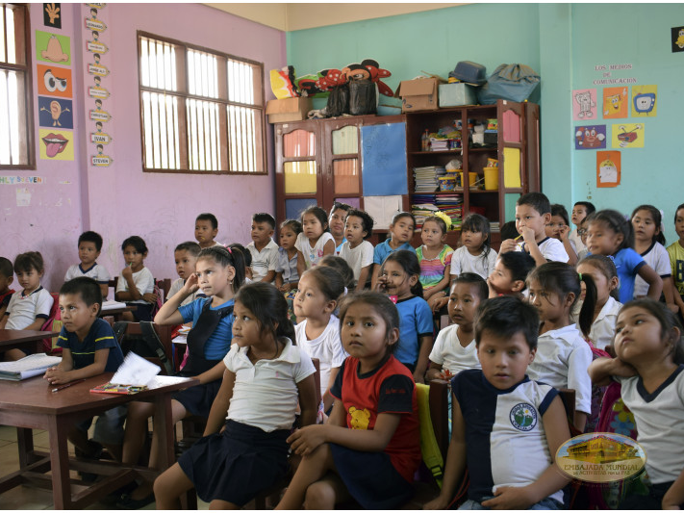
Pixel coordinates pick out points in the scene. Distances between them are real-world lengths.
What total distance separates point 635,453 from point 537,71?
561cm

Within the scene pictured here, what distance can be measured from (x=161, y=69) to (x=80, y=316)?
4.15 meters

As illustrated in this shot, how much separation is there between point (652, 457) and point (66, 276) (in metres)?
4.57

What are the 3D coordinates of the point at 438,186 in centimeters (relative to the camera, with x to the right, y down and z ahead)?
(94, -68, 661)

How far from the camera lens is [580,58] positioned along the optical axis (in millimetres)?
6333

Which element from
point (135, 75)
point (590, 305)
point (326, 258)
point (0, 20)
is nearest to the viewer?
point (590, 305)

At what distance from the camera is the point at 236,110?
7.04 meters

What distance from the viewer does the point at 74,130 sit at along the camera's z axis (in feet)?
17.6

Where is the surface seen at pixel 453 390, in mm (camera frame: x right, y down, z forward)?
(288, 345, 1751)

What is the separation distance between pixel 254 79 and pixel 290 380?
571 cm

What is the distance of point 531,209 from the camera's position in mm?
3593

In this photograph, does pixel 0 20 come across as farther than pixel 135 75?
No

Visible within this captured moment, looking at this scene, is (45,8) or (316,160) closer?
(45,8)

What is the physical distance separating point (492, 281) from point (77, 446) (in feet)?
6.02

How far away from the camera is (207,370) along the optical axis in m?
2.72

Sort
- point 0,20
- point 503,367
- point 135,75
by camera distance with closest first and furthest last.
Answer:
point 503,367, point 0,20, point 135,75

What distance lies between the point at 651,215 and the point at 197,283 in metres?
2.71

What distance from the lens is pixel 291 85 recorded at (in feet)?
23.5

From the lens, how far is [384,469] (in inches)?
70.6

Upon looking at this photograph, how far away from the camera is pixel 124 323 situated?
9.60 ft

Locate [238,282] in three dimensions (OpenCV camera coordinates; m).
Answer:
(-0.45, 0.11, 2.93)

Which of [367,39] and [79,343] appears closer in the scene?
[79,343]

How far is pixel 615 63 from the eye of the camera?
20.4ft
